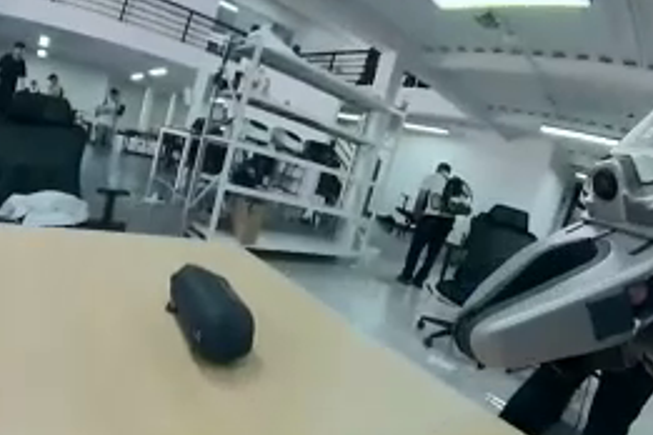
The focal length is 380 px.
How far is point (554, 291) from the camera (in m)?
0.156
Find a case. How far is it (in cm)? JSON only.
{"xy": [208, 316], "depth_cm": 34.2}
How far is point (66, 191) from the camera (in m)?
1.715
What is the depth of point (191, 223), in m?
3.363
